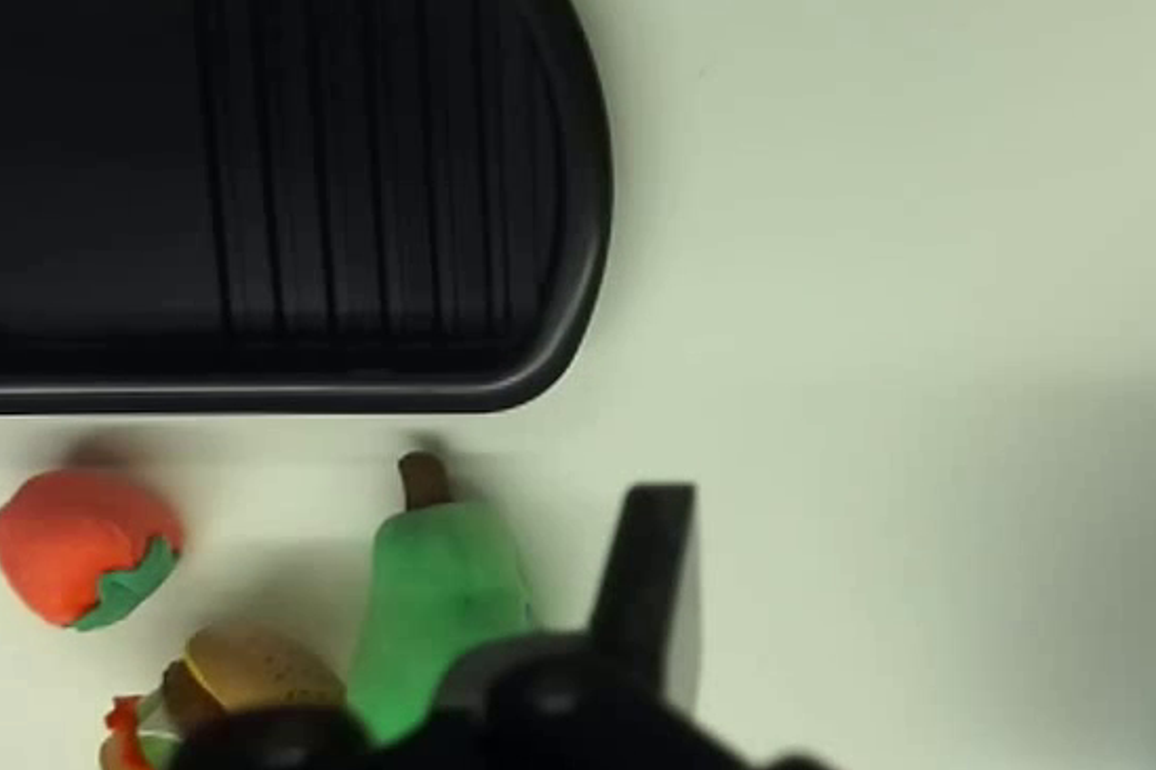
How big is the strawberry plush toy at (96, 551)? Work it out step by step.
Real size: about 5.2 cm
Edges: (25, 481), (143, 598)
Size in the image = sqrt((143 - 25)^2 + (598 - 481)^2) = 166 px
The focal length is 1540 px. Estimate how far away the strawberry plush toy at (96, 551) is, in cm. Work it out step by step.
Depth = focal length * real size / size in the image = 1540 * 5.2 / 166 = 48.2 cm
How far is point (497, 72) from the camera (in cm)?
49.5
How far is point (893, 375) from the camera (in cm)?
51.8
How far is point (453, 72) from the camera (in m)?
0.493
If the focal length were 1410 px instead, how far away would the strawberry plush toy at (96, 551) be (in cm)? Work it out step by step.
Depth = focal length * real size / size in the image = 1410 * 5.2 / 166 = 44.2 cm
